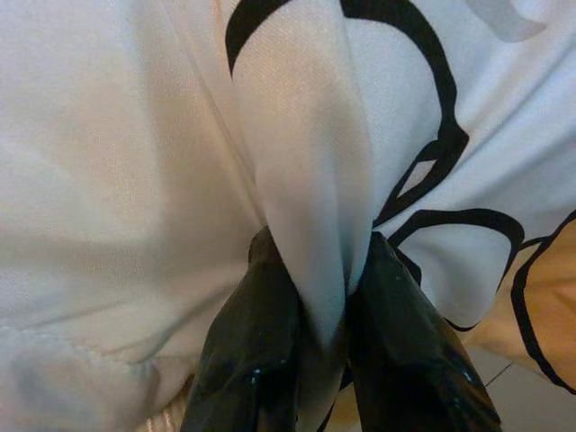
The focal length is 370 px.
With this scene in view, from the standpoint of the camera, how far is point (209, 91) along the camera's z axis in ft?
0.254

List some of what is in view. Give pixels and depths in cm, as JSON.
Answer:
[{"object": "quilt", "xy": [306, 180], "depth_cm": 6.0}]

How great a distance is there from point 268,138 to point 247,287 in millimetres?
26

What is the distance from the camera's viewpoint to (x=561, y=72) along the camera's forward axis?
0.092 m

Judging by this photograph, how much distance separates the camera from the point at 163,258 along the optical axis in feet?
0.295

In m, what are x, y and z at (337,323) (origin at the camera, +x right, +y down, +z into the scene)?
(0.009, 0.020, 0.069)

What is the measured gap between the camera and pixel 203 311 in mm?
97

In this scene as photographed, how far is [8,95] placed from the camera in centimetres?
7.4

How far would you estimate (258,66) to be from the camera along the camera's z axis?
0.195 ft

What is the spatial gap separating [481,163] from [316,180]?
0.061 m

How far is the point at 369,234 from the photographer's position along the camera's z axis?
0.223ft

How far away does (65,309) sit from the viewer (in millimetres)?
87

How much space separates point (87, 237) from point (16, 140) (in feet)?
0.082

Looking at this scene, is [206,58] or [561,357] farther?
[561,357]

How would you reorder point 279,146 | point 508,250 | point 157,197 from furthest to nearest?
1. point 508,250
2. point 157,197
3. point 279,146

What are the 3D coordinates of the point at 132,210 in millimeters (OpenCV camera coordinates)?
(-37, -2, 85)

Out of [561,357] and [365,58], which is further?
[561,357]

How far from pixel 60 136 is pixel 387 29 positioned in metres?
0.072
